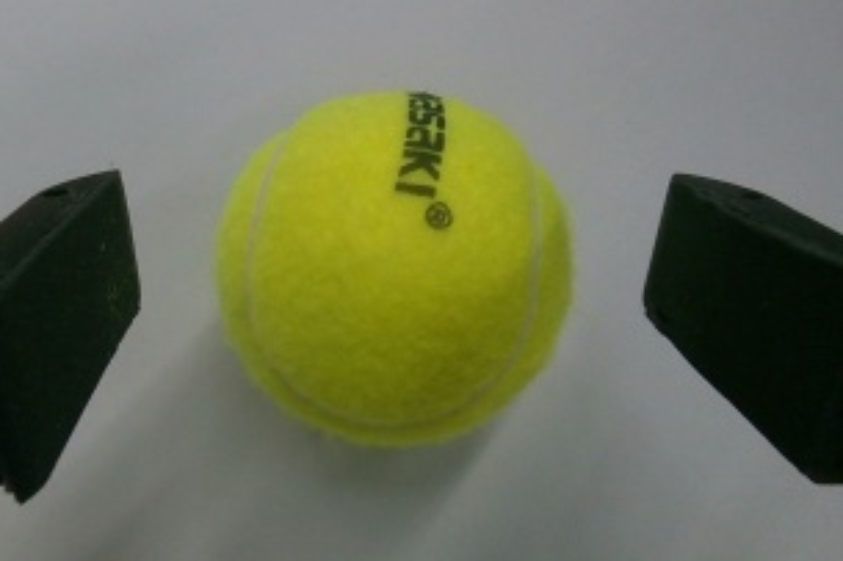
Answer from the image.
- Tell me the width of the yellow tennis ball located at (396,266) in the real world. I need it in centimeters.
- 6.1 centimeters
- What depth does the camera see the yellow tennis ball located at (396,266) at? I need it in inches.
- 3.4 inches
